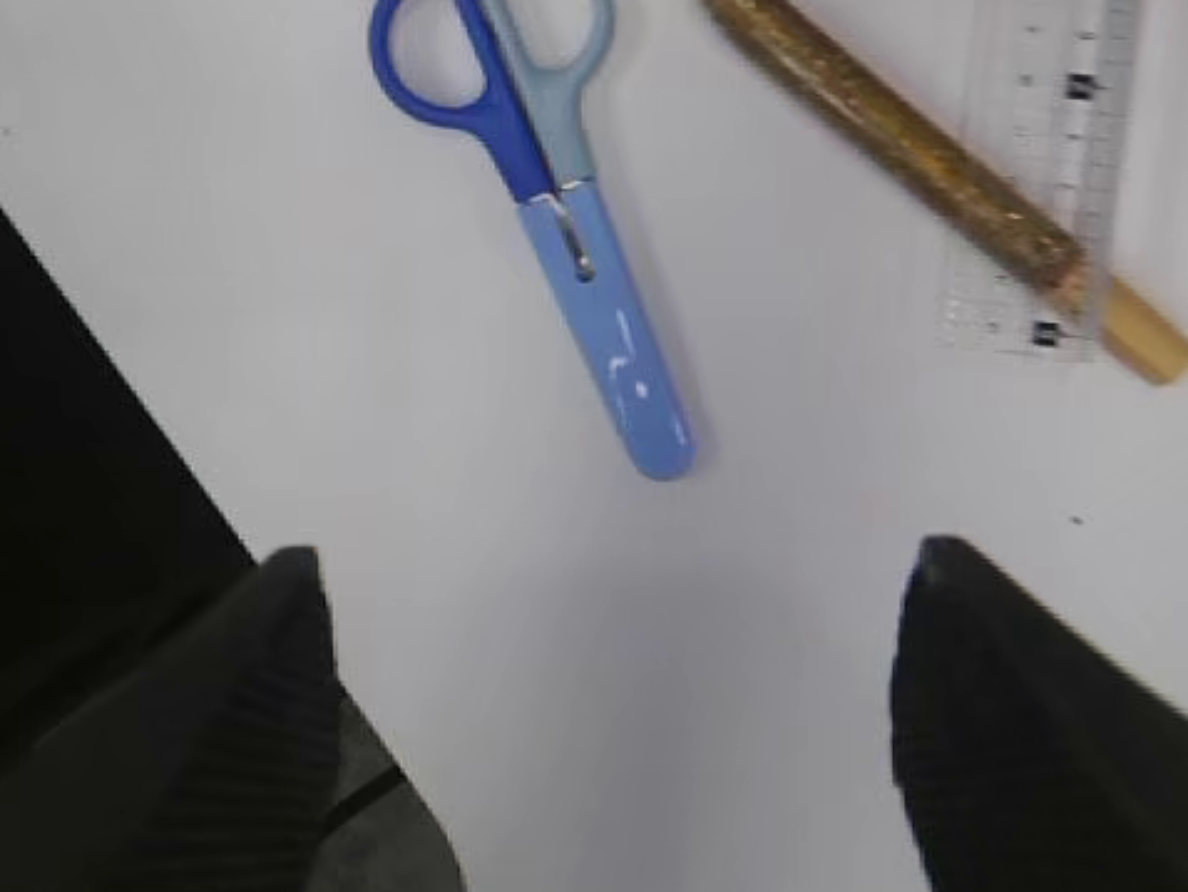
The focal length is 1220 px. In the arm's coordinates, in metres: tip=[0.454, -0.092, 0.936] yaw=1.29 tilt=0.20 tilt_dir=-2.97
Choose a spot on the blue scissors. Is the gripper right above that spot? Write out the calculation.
Blue scissors: pixel (540, 192)
Going straight down, the gripper lands at: (657, 268)
Gap right in the image: about -0.025 m
Gap up in the image: about 0.018 m
Image right, in the arm's axes = (cos(yaw), sin(yaw)) = (cos(1.29), sin(1.29)) = (0.277, 0.961)
Image up, in the arm's axes = (-sin(yaw), cos(yaw)) = (-0.961, 0.277)
Move = gap right * image right + gap up * image up = -0.025 * (0.277, 0.961) + 0.018 * (-0.961, 0.277) = (-0.024, -0.019) m
Target = tip + move = (0.454, -0.092) + (-0.024, -0.019) = (0.430, -0.111) m
Length of the move = sqrt((-0.024)^2 + (-0.019)^2) = 0.031 m
Lined up (within 0.02 m)? 0.031 >= 0.02, so no
